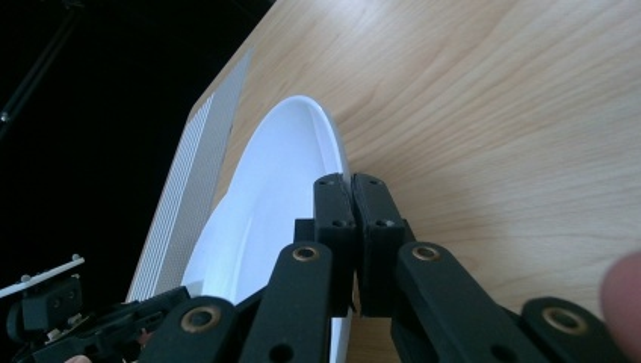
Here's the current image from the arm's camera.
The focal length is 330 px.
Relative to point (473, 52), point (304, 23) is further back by 22.1 centimetres.
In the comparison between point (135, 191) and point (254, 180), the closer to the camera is point (254, 180).
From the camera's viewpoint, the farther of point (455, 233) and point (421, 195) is point (421, 195).
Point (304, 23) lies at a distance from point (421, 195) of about 30.8 centimetres.
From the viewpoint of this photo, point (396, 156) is 18.8 centimetres away.
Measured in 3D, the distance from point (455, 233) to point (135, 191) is 138.7 centimetres.
